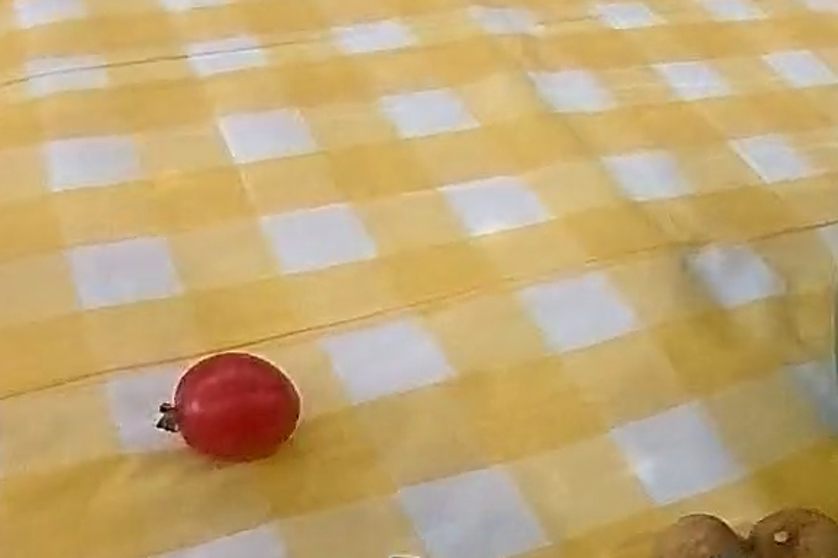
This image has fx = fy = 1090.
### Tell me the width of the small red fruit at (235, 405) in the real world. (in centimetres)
3.1 centimetres or so.

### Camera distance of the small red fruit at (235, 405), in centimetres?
Its depth is about 25.0 centimetres.

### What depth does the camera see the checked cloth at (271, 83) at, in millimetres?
I'd say 384 millimetres.

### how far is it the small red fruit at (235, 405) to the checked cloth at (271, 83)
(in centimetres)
Just about 17.5 centimetres.

